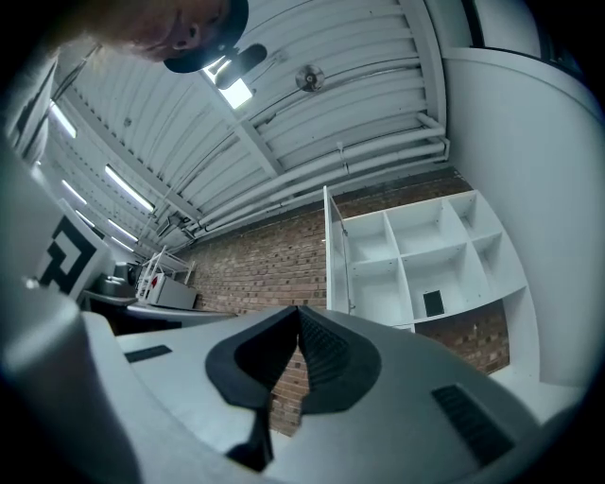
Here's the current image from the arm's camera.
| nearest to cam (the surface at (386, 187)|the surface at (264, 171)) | the surface at (386, 187) |
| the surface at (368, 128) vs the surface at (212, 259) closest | the surface at (368, 128) |
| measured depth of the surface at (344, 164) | 123 cm |
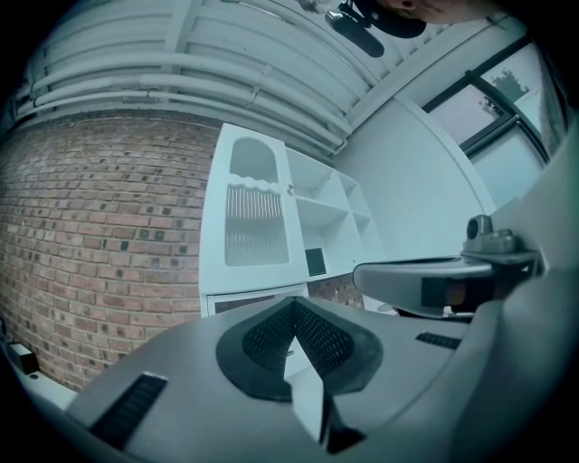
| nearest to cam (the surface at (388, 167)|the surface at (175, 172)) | the surface at (175, 172) |
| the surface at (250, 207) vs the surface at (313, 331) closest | the surface at (313, 331) |
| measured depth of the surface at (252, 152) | 50 cm |
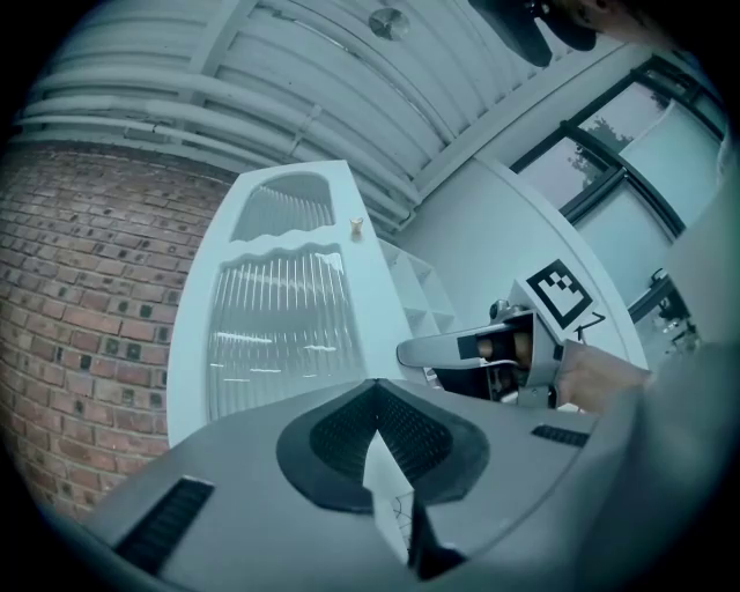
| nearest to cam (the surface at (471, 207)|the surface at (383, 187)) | the surface at (471, 207) |
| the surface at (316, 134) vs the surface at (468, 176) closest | the surface at (316, 134) |
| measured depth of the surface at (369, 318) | 18 cm |
